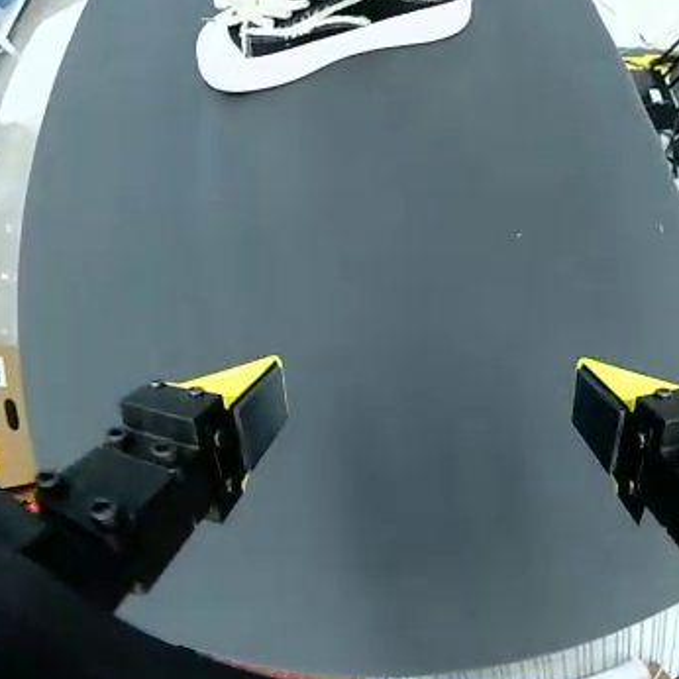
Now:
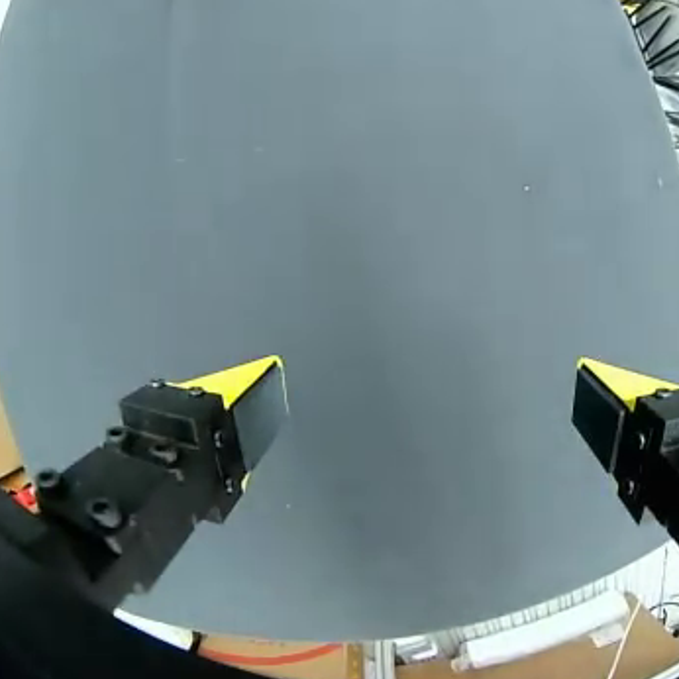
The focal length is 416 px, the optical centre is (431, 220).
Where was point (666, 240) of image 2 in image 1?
[669, 285]
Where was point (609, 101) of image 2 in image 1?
[608, 149]
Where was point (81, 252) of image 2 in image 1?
[114, 273]
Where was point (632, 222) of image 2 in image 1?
[632, 268]
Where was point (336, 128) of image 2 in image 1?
[344, 177]
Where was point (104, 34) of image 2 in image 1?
[149, 85]
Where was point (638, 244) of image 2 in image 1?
[639, 289]
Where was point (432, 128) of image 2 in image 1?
[431, 178]
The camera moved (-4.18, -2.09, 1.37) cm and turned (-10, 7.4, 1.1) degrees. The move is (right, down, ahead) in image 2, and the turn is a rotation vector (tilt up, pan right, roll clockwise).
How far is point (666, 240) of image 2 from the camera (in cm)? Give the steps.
In image 1: (669, 285)
Lens distortion: too large to triangulate
Estimated depth ~ 30.3 cm
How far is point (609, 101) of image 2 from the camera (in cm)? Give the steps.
In image 1: (608, 149)
Lens distortion: too large to triangulate
Estimated depth ~ 31.0 cm
